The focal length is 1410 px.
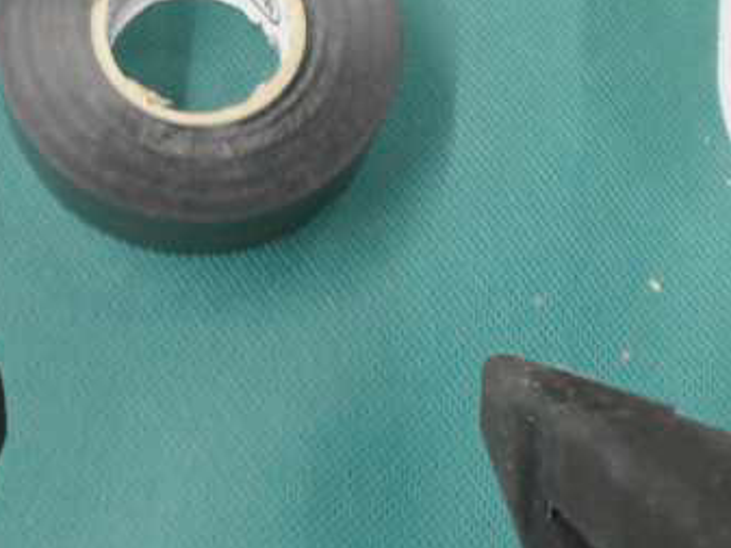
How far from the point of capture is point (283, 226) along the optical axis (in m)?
0.244

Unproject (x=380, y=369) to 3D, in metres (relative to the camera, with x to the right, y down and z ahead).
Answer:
(0.003, 0.017, 0.247)

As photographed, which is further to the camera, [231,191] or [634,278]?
[634,278]

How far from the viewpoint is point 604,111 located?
27.0 centimetres

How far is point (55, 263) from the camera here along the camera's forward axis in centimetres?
24.3

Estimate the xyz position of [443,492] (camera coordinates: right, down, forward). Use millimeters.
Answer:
(13, 37, 242)

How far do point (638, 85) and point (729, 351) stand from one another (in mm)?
53

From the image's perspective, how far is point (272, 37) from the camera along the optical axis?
0.853 ft

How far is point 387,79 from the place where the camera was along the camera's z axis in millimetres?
244

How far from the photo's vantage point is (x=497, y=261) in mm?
257

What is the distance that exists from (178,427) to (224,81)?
6.6 centimetres

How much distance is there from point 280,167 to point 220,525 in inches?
2.39

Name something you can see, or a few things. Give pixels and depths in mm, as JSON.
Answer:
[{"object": "black tape", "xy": [198, 48], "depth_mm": 261}]

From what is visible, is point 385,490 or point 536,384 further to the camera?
point 385,490

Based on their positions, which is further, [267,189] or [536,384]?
[267,189]

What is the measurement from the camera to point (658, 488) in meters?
0.107

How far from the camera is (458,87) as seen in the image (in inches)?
10.50
